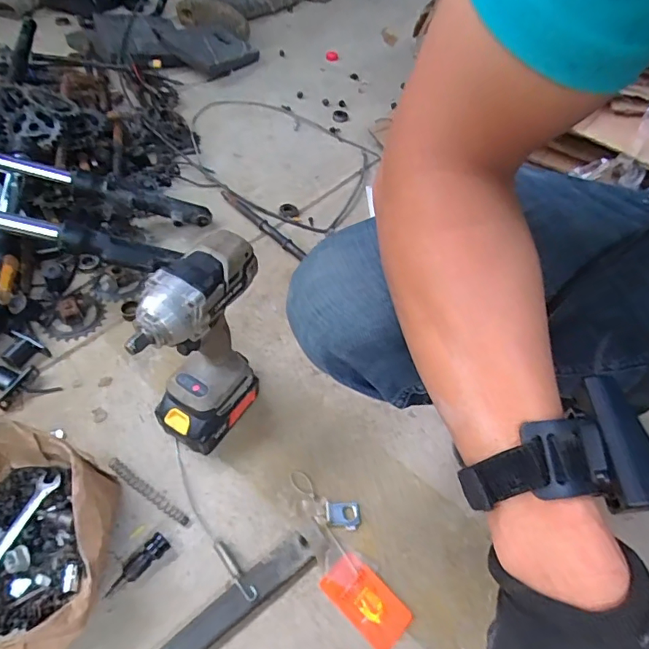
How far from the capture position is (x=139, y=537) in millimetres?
524

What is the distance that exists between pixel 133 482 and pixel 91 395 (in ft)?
0.46

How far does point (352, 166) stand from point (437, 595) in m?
0.77

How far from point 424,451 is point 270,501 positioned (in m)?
0.20

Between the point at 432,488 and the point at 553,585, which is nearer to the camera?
the point at 553,585

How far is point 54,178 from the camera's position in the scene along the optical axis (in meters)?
0.74

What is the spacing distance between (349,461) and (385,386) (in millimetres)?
290

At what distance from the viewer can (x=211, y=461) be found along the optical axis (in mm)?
585

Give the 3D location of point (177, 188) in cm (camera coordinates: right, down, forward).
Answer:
(-27.0, -25.0, 88.9)

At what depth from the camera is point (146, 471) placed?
1.862 ft

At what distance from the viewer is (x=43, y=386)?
2.064ft

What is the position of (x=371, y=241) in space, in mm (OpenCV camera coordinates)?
(32, -57, 331)

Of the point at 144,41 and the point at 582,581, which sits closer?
the point at 582,581

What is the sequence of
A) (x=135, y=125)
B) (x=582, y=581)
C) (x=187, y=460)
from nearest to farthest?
(x=582, y=581) → (x=187, y=460) → (x=135, y=125)

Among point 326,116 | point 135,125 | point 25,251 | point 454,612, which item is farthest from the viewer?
point 326,116

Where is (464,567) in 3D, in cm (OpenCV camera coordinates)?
(15.2, 26.4, 53.7)

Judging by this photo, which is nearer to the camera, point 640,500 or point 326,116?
point 640,500

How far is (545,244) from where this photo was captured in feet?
1.08

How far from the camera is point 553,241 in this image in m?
0.33

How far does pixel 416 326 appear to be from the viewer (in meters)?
0.27

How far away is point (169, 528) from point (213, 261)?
301 millimetres

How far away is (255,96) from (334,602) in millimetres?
1049

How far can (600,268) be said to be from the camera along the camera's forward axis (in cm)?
34.8
